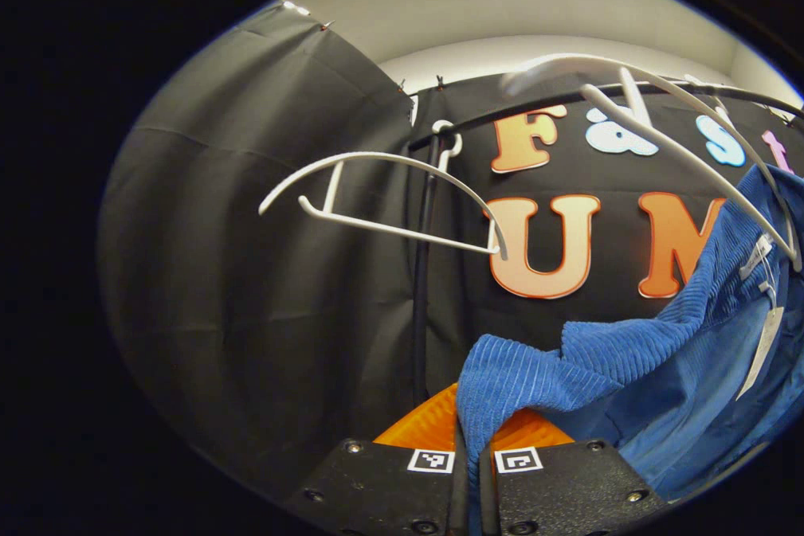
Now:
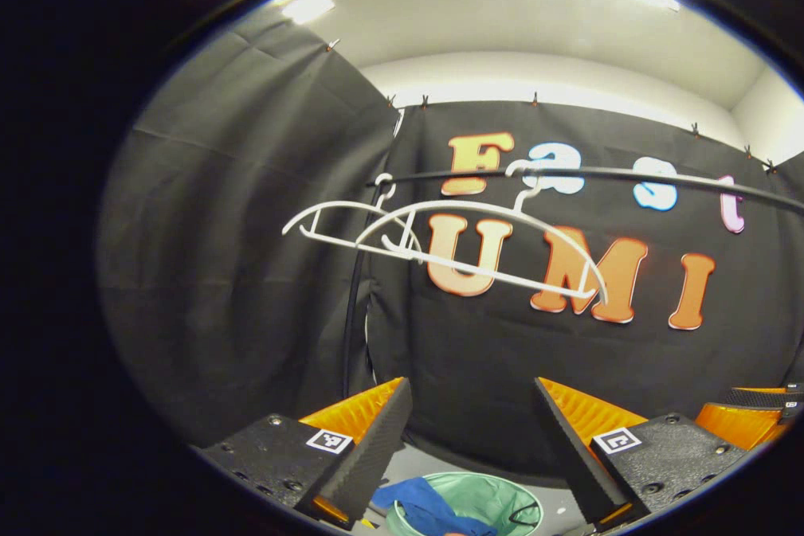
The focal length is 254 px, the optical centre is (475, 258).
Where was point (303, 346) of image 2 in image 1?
[342, 396]
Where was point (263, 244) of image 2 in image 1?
[260, 267]
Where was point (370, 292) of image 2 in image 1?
[416, 315]
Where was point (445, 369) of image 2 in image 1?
hidden
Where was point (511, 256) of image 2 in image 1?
[605, 236]
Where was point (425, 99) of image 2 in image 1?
[441, 80]
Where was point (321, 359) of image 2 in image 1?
[368, 407]
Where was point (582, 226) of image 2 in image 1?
[674, 190]
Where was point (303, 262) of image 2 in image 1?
[322, 286]
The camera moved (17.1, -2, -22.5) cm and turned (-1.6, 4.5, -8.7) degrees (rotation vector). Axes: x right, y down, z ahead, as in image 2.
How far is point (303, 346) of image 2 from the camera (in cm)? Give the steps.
In image 1: (342, 396)
Lens distortion: too large to triangulate
Depth by eye ≈ 72.2 cm
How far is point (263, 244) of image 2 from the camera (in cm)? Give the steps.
In image 1: (260, 267)
Lens distortion: too large to triangulate
Depth by eye ≈ 56.2 cm
